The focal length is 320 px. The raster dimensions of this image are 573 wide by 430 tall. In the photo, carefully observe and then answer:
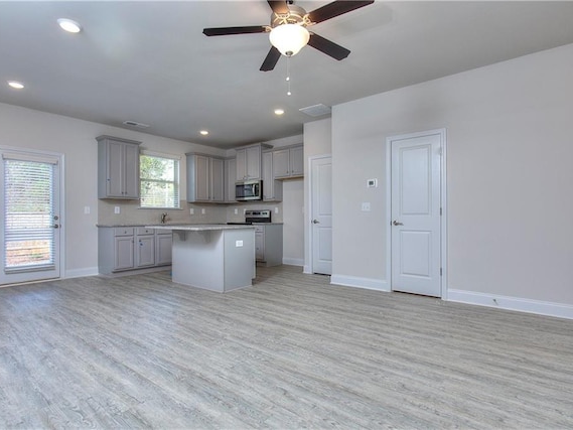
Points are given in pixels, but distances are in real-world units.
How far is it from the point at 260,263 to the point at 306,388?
4839 millimetres

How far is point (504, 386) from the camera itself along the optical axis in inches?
78.3

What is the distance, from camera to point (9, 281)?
472 cm

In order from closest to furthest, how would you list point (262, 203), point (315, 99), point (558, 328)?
1. point (558, 328)
2. point (315, 99)
3. point (262, 203)

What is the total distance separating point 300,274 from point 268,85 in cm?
324

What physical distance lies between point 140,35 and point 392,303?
3.91 m

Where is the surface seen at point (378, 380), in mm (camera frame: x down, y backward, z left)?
(1071, -2064, -594)

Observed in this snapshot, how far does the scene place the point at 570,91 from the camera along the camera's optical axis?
128 inches

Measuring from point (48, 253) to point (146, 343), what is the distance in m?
3.66

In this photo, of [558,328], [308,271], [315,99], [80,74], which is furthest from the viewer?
[308,271]

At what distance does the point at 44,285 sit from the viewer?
477 centimetres

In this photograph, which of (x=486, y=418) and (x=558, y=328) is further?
(x=558, y=328)

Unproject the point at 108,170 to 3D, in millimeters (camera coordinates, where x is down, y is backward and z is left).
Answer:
(-785, -5578, 3157)

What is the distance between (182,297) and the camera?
4102 millimetres

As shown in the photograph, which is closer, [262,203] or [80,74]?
[80,74]

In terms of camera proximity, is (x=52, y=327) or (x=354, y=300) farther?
(x=354, y=300)

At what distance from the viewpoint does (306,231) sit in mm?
5884

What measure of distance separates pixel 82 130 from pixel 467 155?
6052mm

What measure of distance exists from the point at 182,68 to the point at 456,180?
3.53 meters

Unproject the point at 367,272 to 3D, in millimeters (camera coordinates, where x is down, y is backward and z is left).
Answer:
(833, -4619, -1169)

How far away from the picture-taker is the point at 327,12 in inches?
86.5

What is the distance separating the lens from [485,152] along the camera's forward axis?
3.71m

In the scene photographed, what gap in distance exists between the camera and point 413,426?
1613 millimetres
